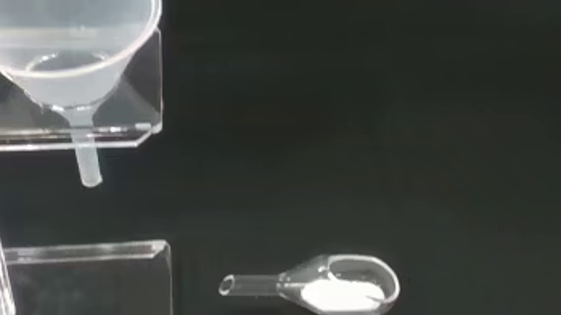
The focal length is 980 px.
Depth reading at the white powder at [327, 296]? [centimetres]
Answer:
58.3 centimeters
